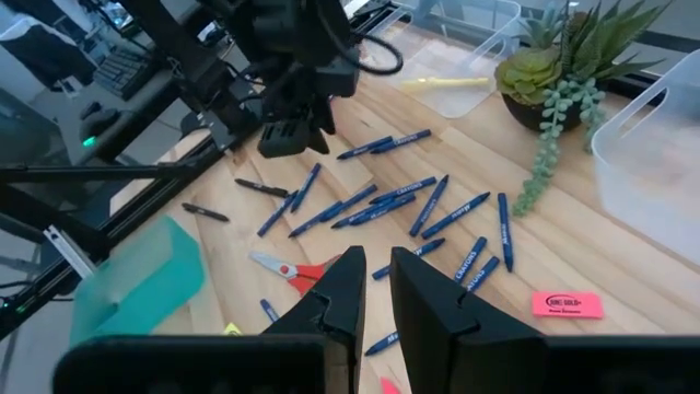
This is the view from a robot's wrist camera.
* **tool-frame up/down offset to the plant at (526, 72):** Up by 51 mm.
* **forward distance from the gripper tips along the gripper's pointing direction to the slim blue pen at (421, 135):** 384 mm.
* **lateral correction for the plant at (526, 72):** Right.
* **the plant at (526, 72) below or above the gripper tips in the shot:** Above.
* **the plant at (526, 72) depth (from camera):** 362 mm.
